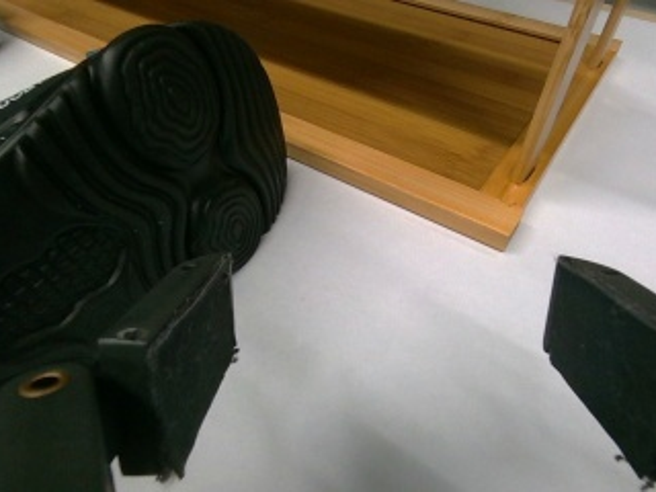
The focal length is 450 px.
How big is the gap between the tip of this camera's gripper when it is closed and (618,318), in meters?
0.05

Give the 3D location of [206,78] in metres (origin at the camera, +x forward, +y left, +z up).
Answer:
(0.144, 0.039, 0.054)

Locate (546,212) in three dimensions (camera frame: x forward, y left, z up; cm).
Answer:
(19.9, -10.0, 1.5)

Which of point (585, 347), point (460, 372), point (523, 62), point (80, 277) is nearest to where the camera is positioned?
point (585, 347)

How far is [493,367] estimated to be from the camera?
0.15 meters

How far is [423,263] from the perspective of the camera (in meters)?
0.18

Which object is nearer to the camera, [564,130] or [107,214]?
[107,214]

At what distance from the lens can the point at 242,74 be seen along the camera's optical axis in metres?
0.16

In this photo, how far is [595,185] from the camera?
0.21 m

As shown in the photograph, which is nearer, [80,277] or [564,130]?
[80,277]

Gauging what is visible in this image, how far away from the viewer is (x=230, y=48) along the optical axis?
0.15 m

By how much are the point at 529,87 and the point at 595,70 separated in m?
0.05

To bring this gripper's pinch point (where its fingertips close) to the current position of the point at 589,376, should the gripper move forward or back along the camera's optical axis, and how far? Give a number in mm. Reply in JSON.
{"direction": "back", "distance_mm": 29}

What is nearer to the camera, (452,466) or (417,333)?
(452,466)

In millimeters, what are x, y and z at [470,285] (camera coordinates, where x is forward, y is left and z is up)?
(174, -56, -16)

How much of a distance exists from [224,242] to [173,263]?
2.3cm

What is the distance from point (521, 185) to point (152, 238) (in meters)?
0.16

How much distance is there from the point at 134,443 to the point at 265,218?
13.0 centimetres

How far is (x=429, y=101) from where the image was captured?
0.26m

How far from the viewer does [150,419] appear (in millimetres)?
64

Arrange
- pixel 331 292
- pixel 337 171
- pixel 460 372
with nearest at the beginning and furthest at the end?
pixel 460 372, pixel 331 292, pixel 337 171

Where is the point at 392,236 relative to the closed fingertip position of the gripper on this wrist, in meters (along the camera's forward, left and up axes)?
(0.080, -0.015, 0.010)

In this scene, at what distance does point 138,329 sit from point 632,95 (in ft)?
1.02

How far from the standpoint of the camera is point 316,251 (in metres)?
0.19

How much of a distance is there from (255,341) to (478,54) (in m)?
0.25

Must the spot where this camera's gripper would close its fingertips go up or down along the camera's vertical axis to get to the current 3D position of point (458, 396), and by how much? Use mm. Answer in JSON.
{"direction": "down", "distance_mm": 43}

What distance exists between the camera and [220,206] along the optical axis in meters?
0.16
